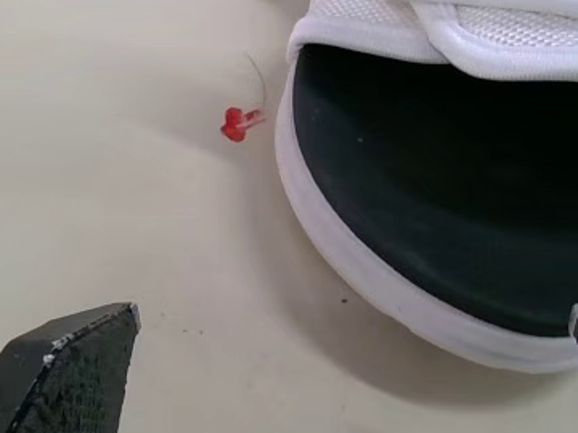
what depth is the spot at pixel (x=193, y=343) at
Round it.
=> 0.13 m.
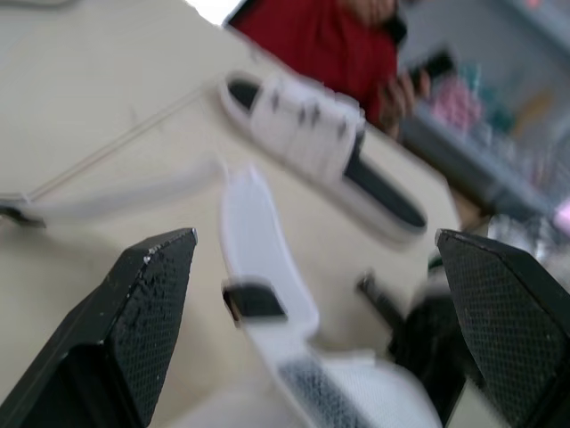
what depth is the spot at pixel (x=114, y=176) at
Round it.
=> 0.22 m.
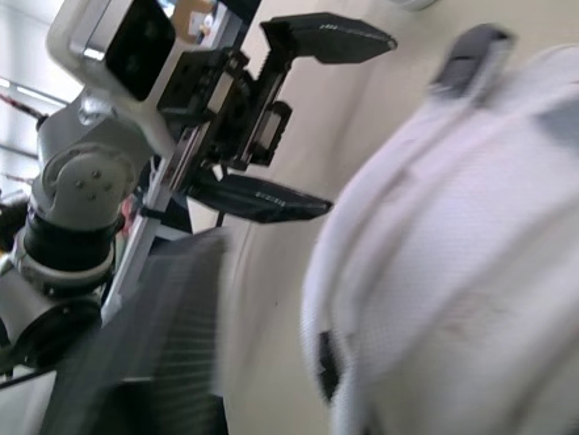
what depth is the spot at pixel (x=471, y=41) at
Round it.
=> 0.12 m.
